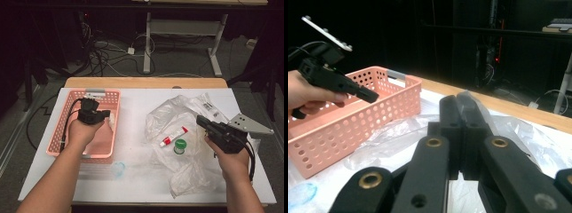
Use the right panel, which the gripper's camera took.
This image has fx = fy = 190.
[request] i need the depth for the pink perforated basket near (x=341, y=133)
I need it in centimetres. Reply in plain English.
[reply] The pink perforated basket near (x=341, y=133) is at a depth of 34.0 cm.
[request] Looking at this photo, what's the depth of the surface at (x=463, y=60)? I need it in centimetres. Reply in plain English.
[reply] The z-distance from the camera to the surface at (x=463, y=60) is 161.0 cm.
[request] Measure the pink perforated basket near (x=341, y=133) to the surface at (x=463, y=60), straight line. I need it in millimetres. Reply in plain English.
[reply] The actual distance between the pink perforated basket near (x=341, y=133) and the surface at (x=463, y=60) is close to 1410 mm.
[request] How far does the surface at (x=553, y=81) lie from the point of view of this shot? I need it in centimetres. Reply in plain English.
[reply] Relative to the camera, the surface at (x=553, y=81) sits at a depth of 155.7 cm.
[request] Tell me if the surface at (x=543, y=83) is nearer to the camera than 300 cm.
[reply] Yep.
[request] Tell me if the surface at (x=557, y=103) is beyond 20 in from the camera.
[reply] Yep.
